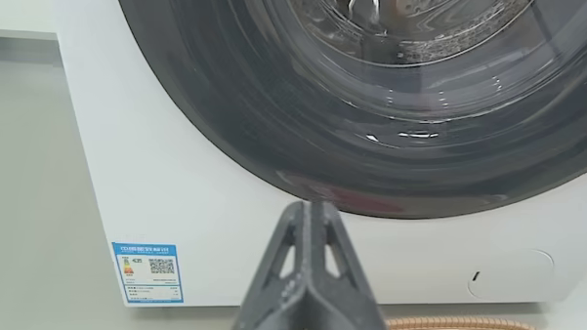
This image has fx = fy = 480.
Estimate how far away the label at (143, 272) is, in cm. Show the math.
Real size ≈ 7.2 cm
Endpoints: (118, 272), (179, 272)
Size in pixels = 179 − 118 = 61 px
Depth = focal length × real size / size in pixels = 480 × 7.2 / 61 = 56.7 cm
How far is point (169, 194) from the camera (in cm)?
49.1
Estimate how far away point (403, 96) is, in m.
0.449
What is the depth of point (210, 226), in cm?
52.3
